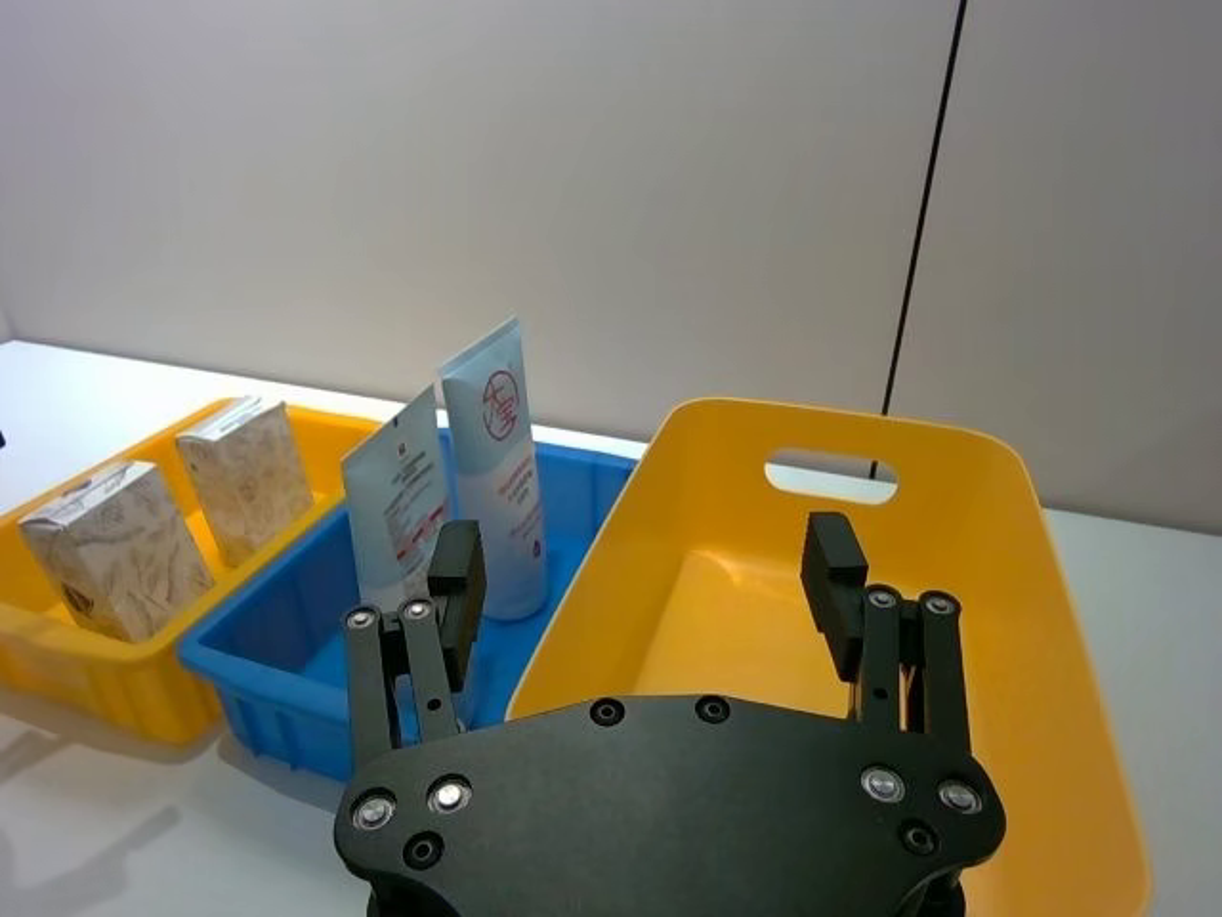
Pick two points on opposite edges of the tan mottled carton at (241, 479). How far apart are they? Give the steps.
Real size ≈ 6.7 cm
Edge pixels: (197, 498), (299, 457)
Size in the image = √((299 − 197)² + (498 − 457)²) = 110 px
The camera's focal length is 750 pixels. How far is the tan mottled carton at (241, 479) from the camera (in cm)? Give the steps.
Depth = focal length × real size ÷ size in the image = 750 × 6.7 ÷ 110 = 45.7 cm
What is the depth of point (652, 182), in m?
0.542
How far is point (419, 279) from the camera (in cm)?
64.8
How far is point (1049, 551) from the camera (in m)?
0.318
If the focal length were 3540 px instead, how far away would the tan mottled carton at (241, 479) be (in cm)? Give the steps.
Depth = focal length × real size ÷ size in the image = 3540 × 6.7 ÷ 110 = 215.6 cm
